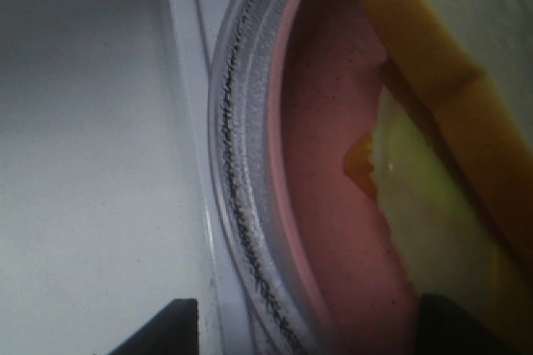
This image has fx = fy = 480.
Input: image from the wrist: is it up or down to get on the turntable near (x=245, y=235)
Output: up
Input: Tool tip moves 6.4 centimetres along its heading. Still short of the plate near (x=326, y=187) afterwards?
Output: no
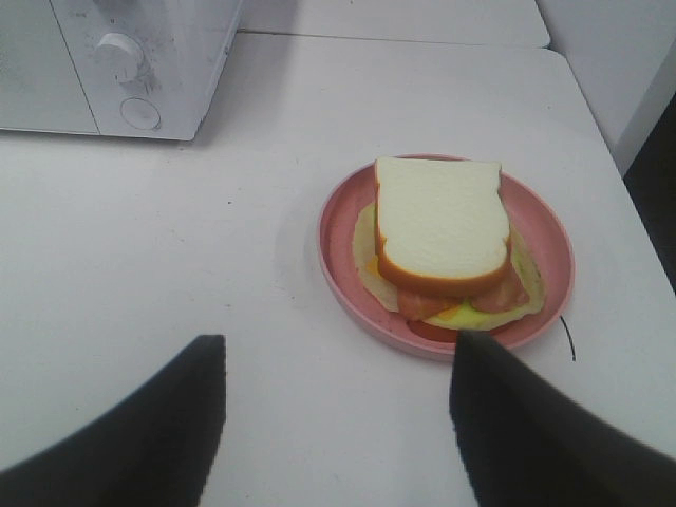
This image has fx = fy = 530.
Input: Tool tip moves 45 centimetres along its heading. Still short of the sandwich near (x=442, y=227) afterwards?
Output: no
